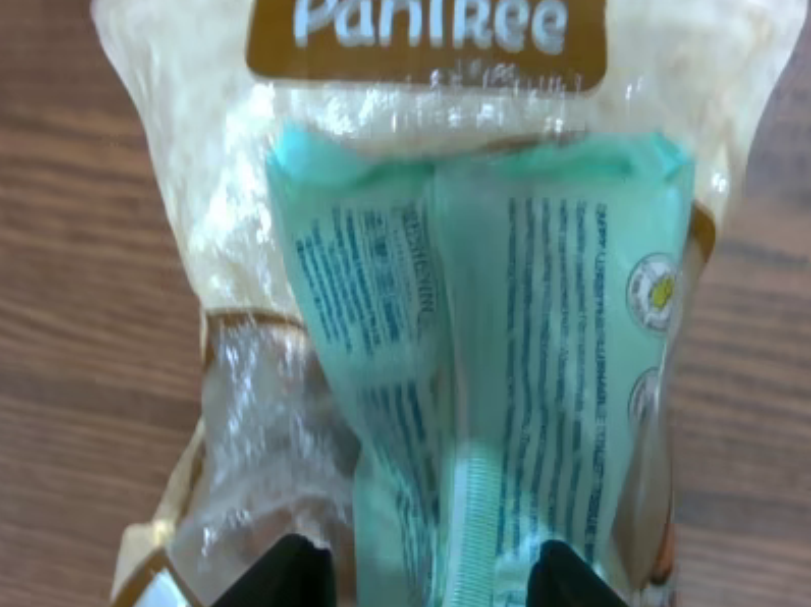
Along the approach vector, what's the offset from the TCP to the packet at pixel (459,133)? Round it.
7 centimeters.
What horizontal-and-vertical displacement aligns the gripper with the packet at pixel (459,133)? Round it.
1 centimeter right / 5 centimeters up.
